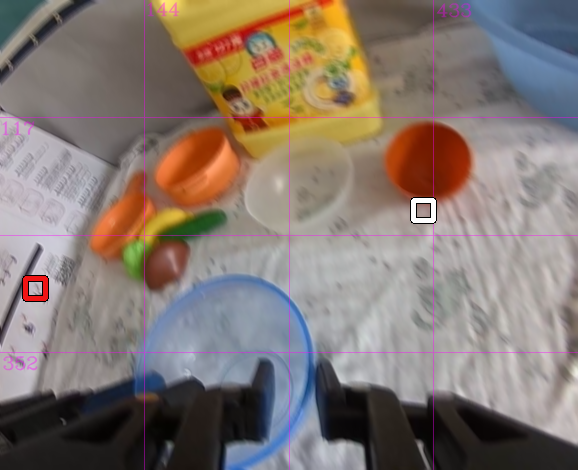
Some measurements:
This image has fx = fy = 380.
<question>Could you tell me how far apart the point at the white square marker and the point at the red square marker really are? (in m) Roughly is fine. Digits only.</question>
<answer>0.50</answer>
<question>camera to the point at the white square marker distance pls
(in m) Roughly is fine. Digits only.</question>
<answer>0.28</answer>
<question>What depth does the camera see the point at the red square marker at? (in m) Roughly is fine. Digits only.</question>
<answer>0.44</answer>
